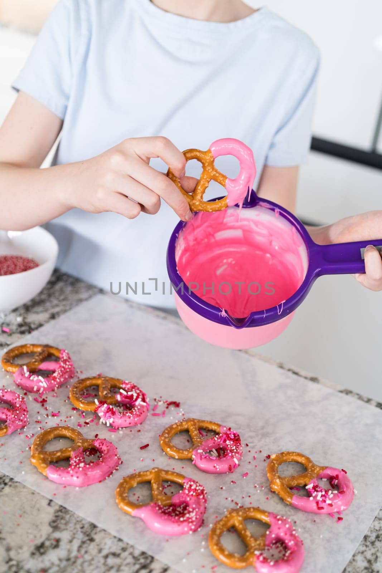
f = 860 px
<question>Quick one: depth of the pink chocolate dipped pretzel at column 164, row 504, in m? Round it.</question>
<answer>Maybe 0.67 m.</answer>
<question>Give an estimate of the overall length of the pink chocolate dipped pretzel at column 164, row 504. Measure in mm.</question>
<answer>I'd say 70 mm.</answer>
